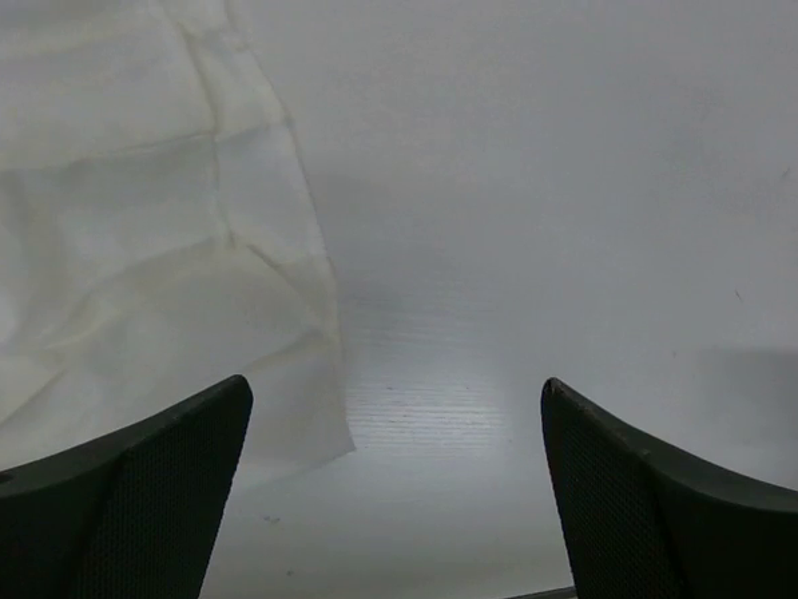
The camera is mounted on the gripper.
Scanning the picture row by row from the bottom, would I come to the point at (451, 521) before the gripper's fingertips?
yes
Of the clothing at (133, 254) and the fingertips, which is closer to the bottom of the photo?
the fingertips
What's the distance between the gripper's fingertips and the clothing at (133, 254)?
roughly 0.163 m
